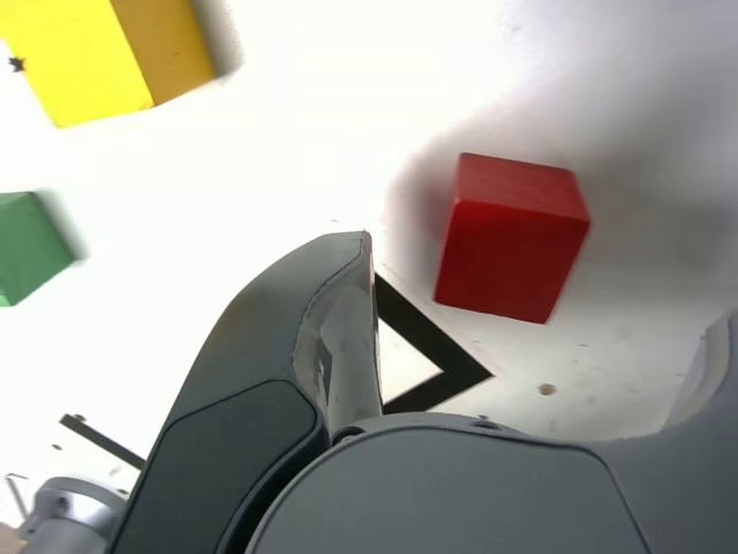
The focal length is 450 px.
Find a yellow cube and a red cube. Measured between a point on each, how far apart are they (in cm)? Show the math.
Yellow cube: at (110, 52), depth ≈ 12.6 cm
Red cube: at (513, 237), depth ≈ 13.5 cm
Difference across the image ≈ 12.8 cm
Depth difference = 13.5 − 12.6 = 0.9 cm
Straight-line distance = √(difference across the image² + depth difference²) = √(12.8² + 0.9²) = 12.8 cm
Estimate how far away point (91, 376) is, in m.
0.295
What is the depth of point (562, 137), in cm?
15.4
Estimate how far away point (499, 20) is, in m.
0.138
